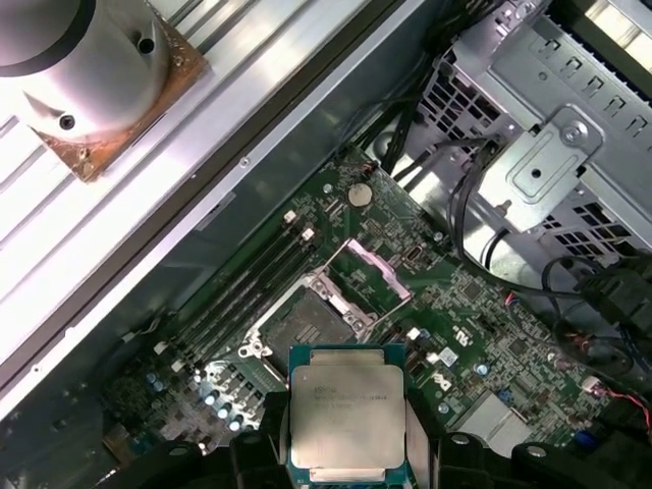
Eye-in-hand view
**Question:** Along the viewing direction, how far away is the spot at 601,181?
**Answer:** 25.9 centimeters

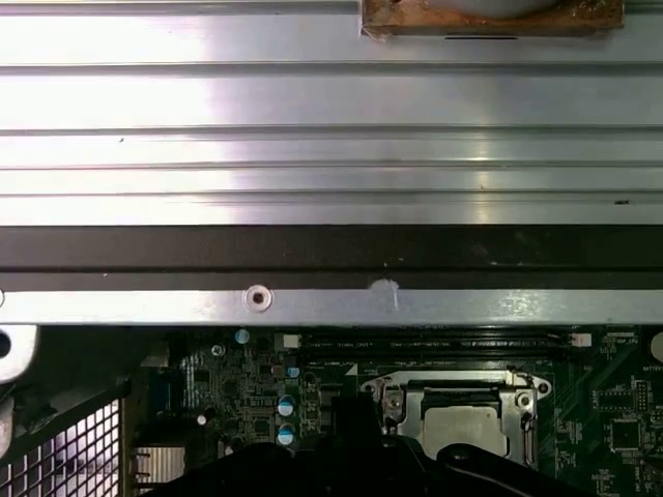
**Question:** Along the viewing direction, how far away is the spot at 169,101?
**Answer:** 25.2 centimeters

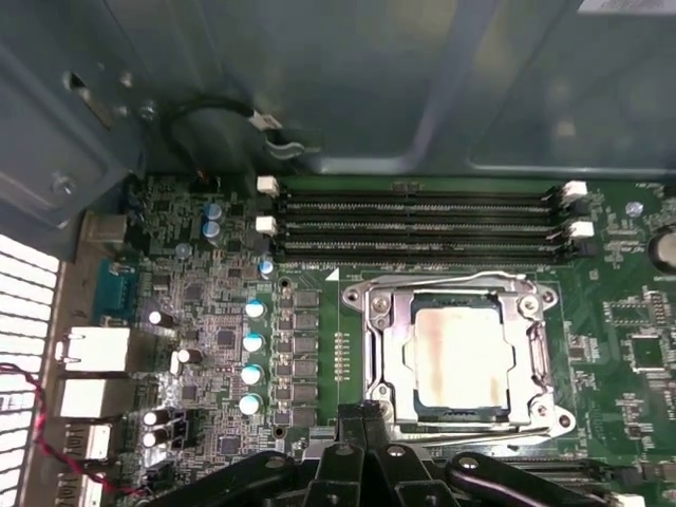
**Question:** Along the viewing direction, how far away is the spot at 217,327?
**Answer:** 19.3 centimeters

